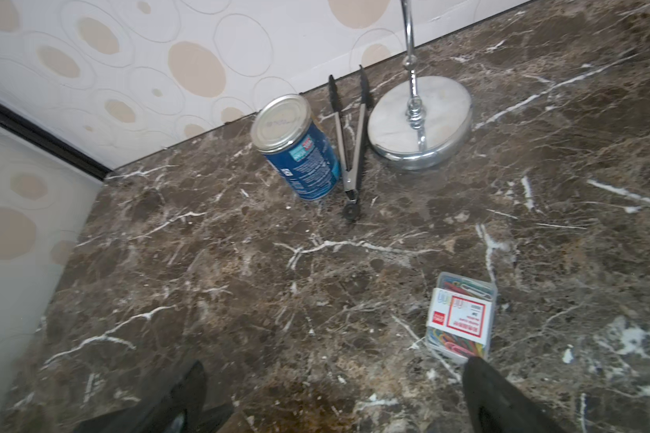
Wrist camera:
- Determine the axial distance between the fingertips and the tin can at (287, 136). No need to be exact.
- Looks like 25 cm.
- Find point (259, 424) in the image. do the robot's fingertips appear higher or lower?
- The robot's fingertips are higher in the image.
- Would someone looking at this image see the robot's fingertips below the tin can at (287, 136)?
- Yes.
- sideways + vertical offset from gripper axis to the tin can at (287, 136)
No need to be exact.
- Move 6 cm left and 3 cm up.
